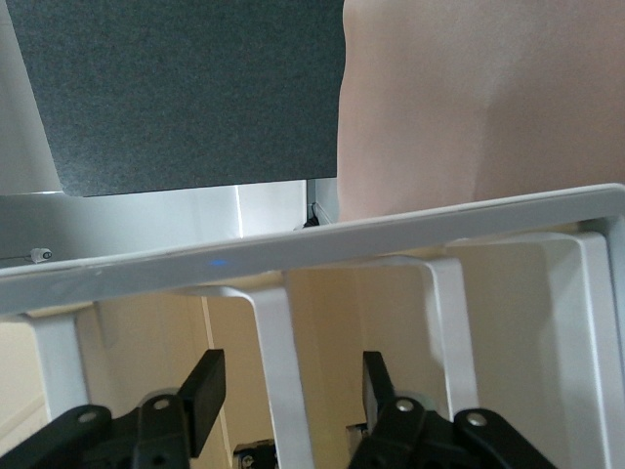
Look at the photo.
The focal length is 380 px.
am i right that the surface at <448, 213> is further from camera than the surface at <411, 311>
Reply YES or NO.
NO.
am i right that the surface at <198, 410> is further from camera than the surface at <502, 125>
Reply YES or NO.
NO.
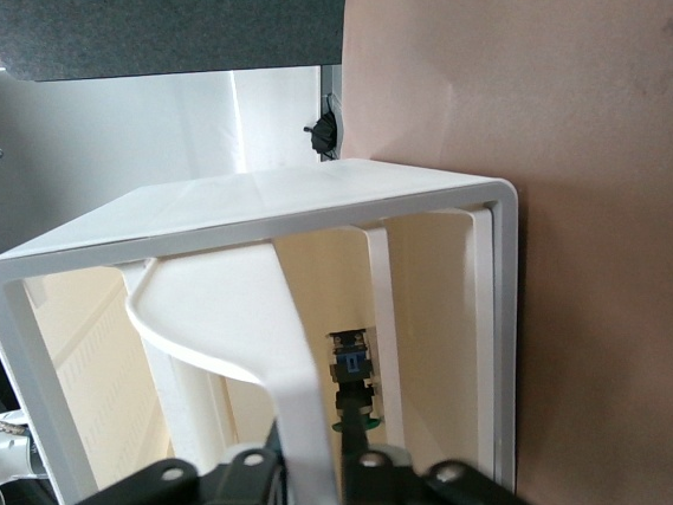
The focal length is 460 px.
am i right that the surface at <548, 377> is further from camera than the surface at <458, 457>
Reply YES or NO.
NO.
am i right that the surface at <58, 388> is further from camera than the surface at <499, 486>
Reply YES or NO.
YES.
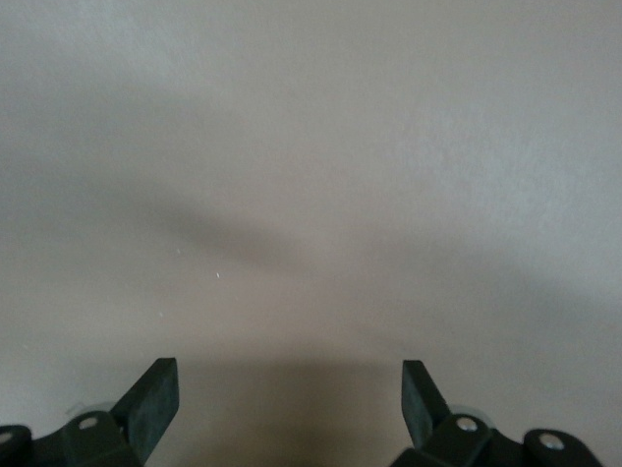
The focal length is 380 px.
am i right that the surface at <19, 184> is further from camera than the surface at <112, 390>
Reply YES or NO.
NO.
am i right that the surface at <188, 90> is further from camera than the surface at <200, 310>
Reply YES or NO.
NO.
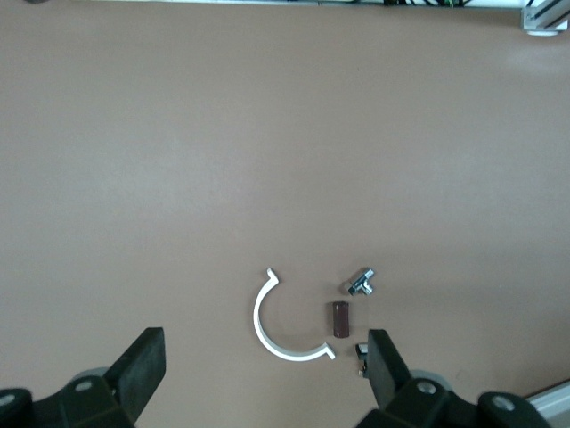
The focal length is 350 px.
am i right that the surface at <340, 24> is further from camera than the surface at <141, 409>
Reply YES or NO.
YES.
